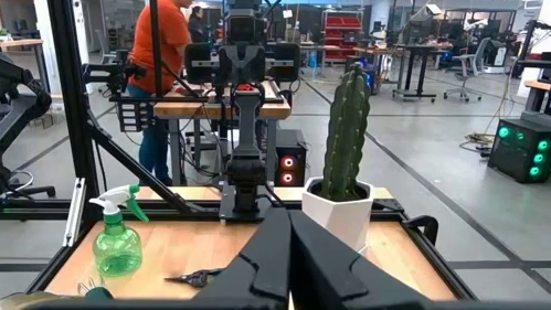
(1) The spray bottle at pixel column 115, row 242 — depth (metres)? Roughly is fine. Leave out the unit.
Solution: 0.63
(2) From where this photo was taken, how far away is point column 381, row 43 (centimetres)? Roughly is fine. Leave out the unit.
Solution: 567
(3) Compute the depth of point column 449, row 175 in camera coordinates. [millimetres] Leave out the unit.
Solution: 3387
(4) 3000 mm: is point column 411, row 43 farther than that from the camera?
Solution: yes
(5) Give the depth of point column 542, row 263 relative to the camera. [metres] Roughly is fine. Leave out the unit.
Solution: 2.16
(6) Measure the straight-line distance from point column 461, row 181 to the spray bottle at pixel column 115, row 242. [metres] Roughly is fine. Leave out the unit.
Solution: 3.26
